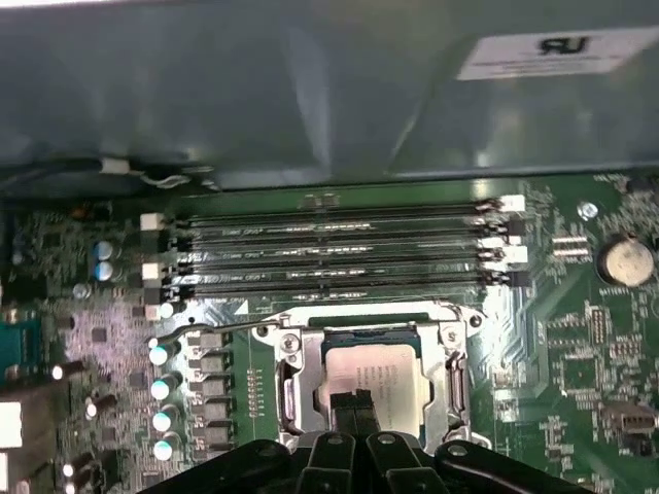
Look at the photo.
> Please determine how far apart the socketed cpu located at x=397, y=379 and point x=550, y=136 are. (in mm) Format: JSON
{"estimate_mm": 109}
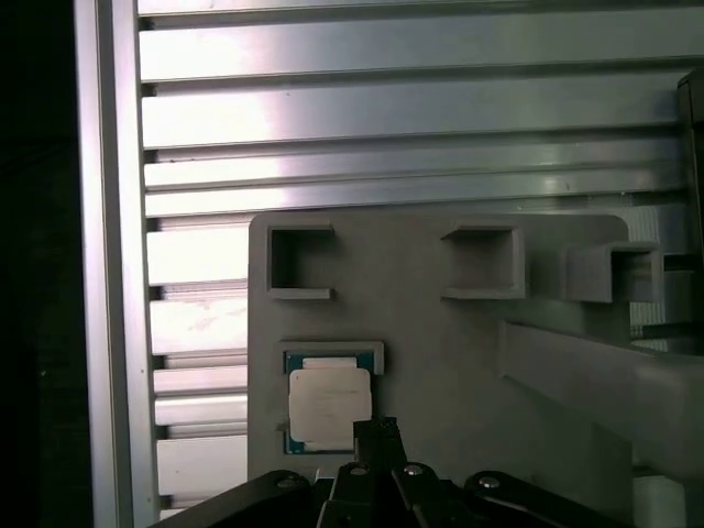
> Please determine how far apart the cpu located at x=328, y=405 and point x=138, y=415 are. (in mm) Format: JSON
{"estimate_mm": 113}
